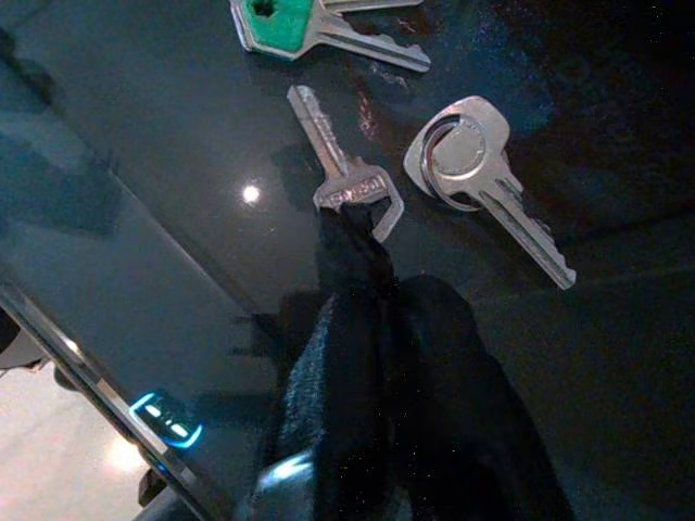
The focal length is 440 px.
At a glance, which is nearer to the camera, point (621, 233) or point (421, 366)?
point (421, 366)

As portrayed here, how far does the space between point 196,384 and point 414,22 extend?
114mm

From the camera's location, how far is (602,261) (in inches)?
4.72

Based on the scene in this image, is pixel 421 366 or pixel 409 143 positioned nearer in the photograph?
pixel 421 366

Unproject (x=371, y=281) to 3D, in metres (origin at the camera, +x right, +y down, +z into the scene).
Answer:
(0.006, 0.006, 0.101)

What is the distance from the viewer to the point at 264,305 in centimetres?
11.3

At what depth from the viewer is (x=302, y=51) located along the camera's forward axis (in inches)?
4.33

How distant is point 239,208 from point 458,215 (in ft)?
0.190

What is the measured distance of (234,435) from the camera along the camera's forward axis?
0.352 ft

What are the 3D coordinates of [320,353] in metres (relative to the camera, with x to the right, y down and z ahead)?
(-0.004, 0.015, 0.068)

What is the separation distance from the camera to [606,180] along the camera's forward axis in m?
0.122

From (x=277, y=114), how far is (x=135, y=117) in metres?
0.037

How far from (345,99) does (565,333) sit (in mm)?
85

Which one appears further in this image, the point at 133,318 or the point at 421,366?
the point at 133,318

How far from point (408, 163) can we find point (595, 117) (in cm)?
6.1

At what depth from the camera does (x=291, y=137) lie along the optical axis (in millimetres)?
117

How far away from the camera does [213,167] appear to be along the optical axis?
115 mm

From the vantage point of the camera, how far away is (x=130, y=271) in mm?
112

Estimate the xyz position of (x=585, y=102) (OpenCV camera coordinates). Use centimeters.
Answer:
(6.7, -4.3, 12.3)

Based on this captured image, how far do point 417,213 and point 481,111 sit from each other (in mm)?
29

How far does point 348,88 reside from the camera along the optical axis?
11.8cm
